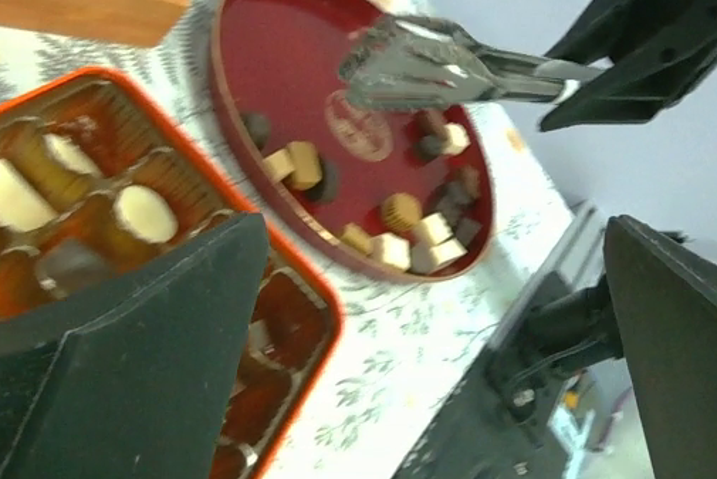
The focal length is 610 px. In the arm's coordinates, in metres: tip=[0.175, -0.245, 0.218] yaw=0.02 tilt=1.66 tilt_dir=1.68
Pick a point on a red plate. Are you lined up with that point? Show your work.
Red plate: at (293, 17)
Where the gripper would land, going straight down: (73, 460)
Gap right in the picture ≈ 0.023 m
Gap up in the picture ≈ 0.372 m
Picture right, in the arm's axes = (cos(yaw), sin(yaw)) = (cos(0.02), sin(0.02)) = (1.000, 0.020)
Picture up, in the arm's axes = (-sin(yaw), cos(yaw)) = (-0.020, 1.000)
Move = gap right × picture right + gap up × picture up = 0.023 × (1.000, 0.020) + 0.372 × (-0.020, 1.000) = (0.016, 0.372) m
Target = tip + move = (0.175, -0.245) + (0.016, 0.372) = (0.191, 0.127) m
Length of the move = √(0.016² + 0.372²) = 0.372 m
Lined up (within 0.02 m)? 0.372 ≥ 0.02, so no
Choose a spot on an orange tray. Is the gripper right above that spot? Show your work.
Orange tray: at (92, 107)
Where the gripper would land, going straight down: (73, 460)
Gap right in the picture ≈ -0.068 m, after correcting for the viewing angle (in raw pixels, the point is right of the landing spot)
Gap up in the picture ≈ 0.140 m
Picture right, in the arm's axes = (cos(yaw), sin(yaw)) = (cos(0.02), sin(0.02)) = (1.000, 0.020)
Picture up, in the arm's axes = (-sin(yaw), cos(yaw)) = (-0.020, 1.000)
Move = gap right × picture right + gap up × picture up = -0.068 × (1.000, 0.020) + 0.140 × (-0.020, 1.000) = (-0.071, 0.139) m
Target = tip + move = (0.175, -0.245) + (-0.071, 0.139) = (0.104, -0.106) m
Length of the move = √((-0.071)² + 0.139²) = 0.156 m
Lined up (within 0.02 m)? 0.156 ≥ 0.02, so no
